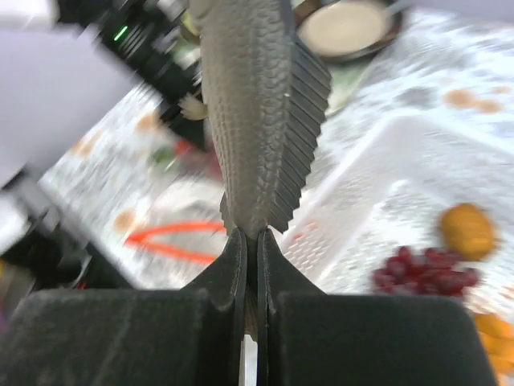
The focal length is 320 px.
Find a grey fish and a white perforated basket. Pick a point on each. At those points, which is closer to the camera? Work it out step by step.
Grey fish: at (267, 86), depth ≈ 11.5 cm
White perforated basket: at (418, 165), depth ≈ 40.3 cm
Compare the depths: 11.5 < 40.3
Closer to the camera: grey fish
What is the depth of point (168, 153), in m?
0.576
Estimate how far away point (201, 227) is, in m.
0.486
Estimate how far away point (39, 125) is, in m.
0.648
